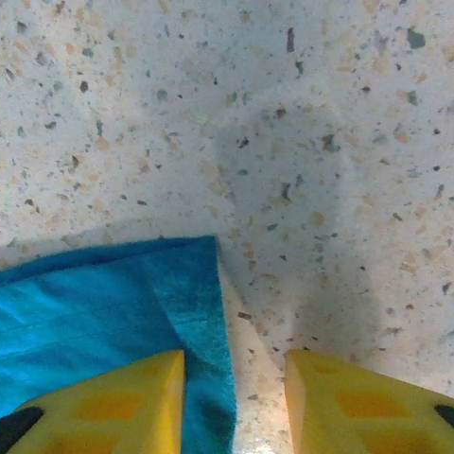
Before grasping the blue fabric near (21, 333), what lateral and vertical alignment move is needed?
2.3 inches left, 0.1 inches up
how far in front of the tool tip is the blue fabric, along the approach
0.4 inches
